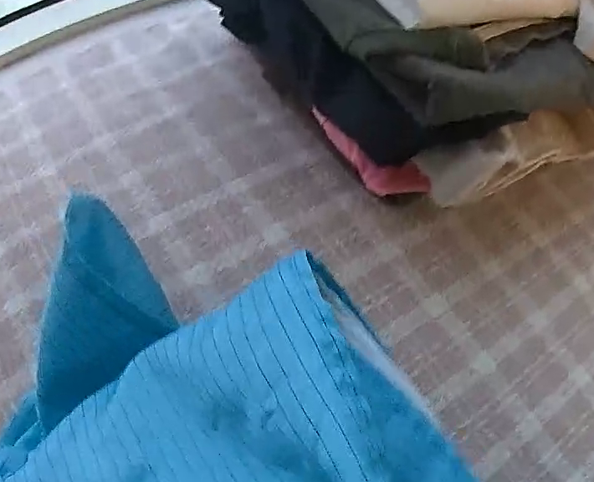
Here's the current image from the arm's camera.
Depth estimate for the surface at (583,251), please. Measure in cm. 29.7 cm
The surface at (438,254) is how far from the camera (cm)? 27.8 cm
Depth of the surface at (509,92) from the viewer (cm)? 22.4 cm
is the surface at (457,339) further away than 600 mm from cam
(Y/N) N
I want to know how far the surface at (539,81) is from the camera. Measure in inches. 9.1 in
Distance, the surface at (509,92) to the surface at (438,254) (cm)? 9.9 cm
